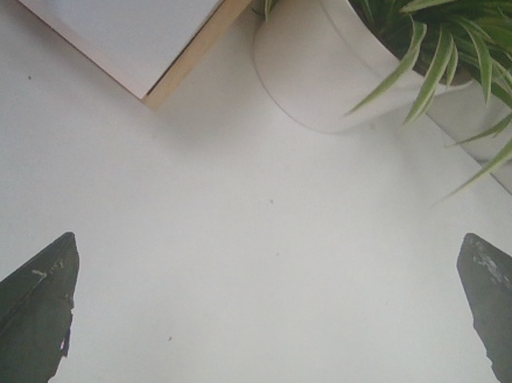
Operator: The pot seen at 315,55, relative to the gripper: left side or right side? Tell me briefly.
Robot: Easy: right.
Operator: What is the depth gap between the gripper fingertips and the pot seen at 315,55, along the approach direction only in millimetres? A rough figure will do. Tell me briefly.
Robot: 289 millimetres along the approach axis.
